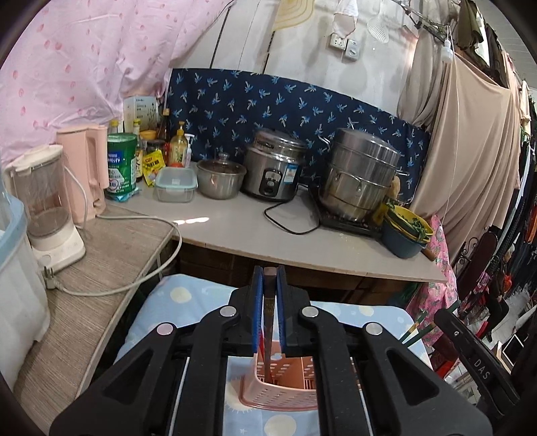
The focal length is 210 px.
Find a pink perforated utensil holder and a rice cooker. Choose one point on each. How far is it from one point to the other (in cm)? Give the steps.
Pink perforated utensil holder: at (293, 392), depth ≈ 16.4 cm
Rice cooker: at (273, 162), depth ≈ 73.1 cm
Difference in the image plane ≈ 39.1 cm
Depth difference = 73.1 - 16.4 = 56.7 cm
Total distance = sqrt(difference in the image plane^2 + depth difference^2) = sqrt(39.1^2 + 56.7^2) = 68.9 cm
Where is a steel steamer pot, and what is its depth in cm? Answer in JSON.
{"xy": [362, 162], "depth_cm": 63.4}
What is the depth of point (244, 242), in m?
0.558
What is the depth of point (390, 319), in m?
0.437
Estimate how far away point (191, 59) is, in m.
0.821
